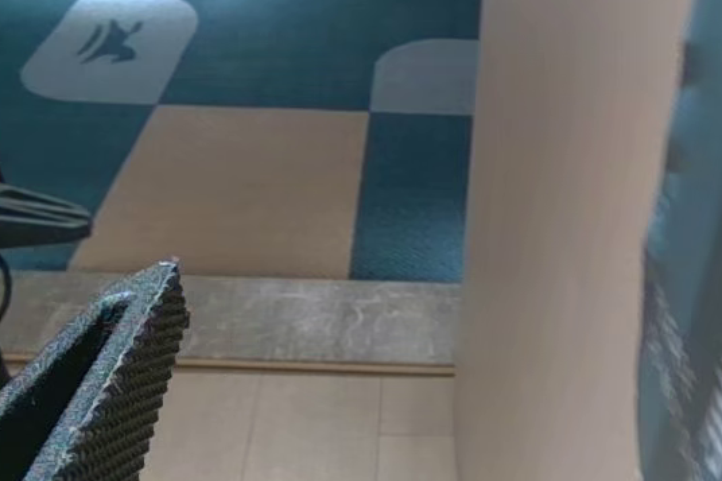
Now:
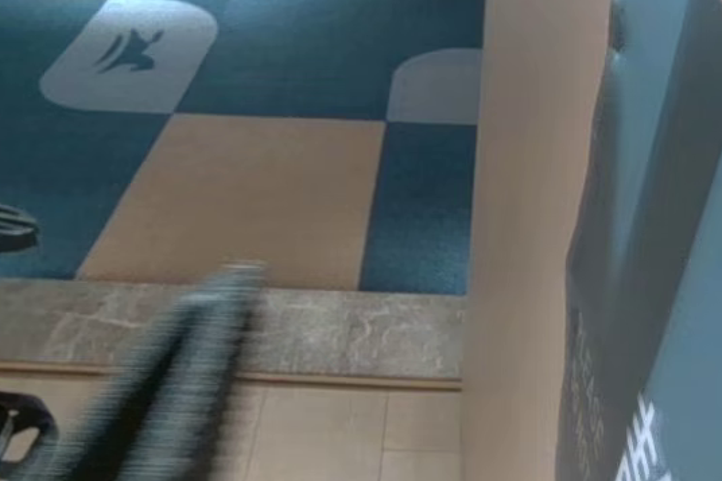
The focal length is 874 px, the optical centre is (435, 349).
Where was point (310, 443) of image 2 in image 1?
[308, 429]
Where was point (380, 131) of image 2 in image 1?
[365, 121]
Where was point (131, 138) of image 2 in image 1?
[116, 129]
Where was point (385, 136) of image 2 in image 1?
[370, 127]
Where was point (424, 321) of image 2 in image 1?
[415, 308]
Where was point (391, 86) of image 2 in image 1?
[374, 77]
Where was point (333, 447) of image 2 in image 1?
[330, 433]
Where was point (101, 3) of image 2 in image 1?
out of view
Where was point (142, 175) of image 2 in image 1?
[129, 167]
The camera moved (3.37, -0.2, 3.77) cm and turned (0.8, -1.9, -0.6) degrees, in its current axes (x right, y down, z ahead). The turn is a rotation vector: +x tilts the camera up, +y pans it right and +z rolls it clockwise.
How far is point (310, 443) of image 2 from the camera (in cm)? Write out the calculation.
In image 1: (308, 429)
Lens distortion: small
With the camera's turn undone = (308, 429) rotated by (-0.8, 1.9, 0.6) degrees = (336, 440)
Shift in x = 336 − 310 = 26 px
Pixels from centre = 336 − 435 = -99 px
Depth = (focal length × move right − pixels from centre × move ahead) / shift = (874 × 3.37 − (-99) × 3.77) / 26 = (2945.38 − (-373.23)) / 26 = 3318.61 / 26 = 127.6 cm
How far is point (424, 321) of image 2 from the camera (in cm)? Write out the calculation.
In image 1: (415, 308)
Lens distortion: small
With the camera's turn undone = (415, 308) rotated by (-0.8, 1.9, 0.6) degrees = (444, 320)
Shift in x = 444 − 424 = 20 px
Pixels from centre = 444 − 435 = 9 px
Depth = (focal length × move right − pixels from centre × move ahead) / shift = (874 × 3.37 − 9 × 3.77) / 20 = (2945.38 − 33.93) / 20 = 2911.45 / 20 = 145.6 cm
